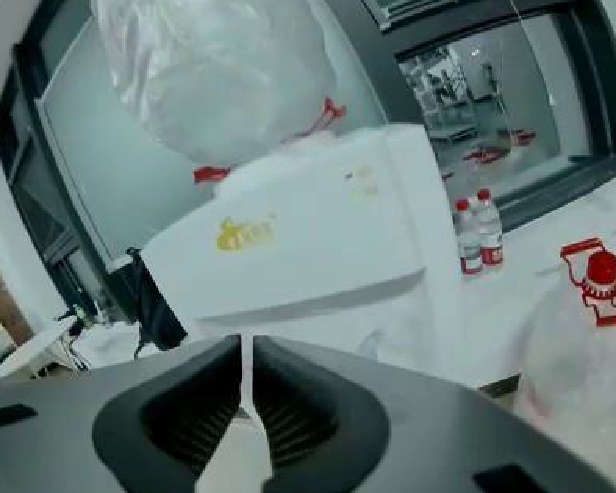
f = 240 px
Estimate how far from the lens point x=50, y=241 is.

128 cm

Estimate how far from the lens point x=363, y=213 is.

19 cm

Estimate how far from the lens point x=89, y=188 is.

103 cm

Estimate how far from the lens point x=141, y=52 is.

15 cm

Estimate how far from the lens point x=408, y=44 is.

56 cm

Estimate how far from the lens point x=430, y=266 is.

21 cm

